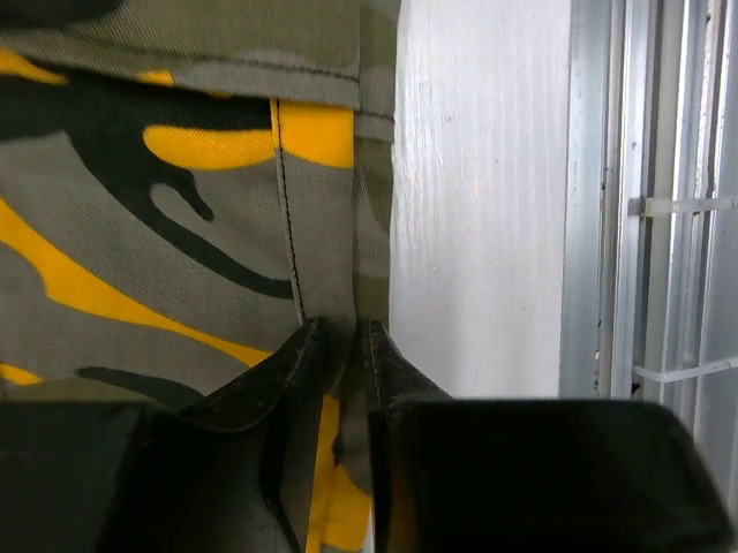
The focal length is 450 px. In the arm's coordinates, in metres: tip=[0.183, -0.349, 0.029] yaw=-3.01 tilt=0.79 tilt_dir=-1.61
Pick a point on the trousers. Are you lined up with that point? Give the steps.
Trousers: pixel (162, 196)
Going straight down, the gripper lands at: (340, 325)
Gap right in the picture ≈ -0.053 m
Gap up in the picture ≈ 0.043 m
Picture right, in the arm's axes = (cos(yaw), sin(yaw)) = (cos(-3.01), sin(-3.01)) = (-0.991, -0.131)
Picture up, in the arm's axes = (-sin(yaw), cos(yaw)) = (0.131, -0.991)
Move = gap right × picture right + gap up × picture up = -0.053 × (-0.991, -0.131) + 0.043 × (0.131, -0.991) = (0.058, -0.036) m
Target = tip + move = (0.183, -0.349) + (0.058, -0.036) = (0.241, -0.385) m
Distance to move = √(0.058² + (-0.036)²) = 0.068 m
Lined up (within 0.02 m)? 0.068 ≥ 0.02, so no
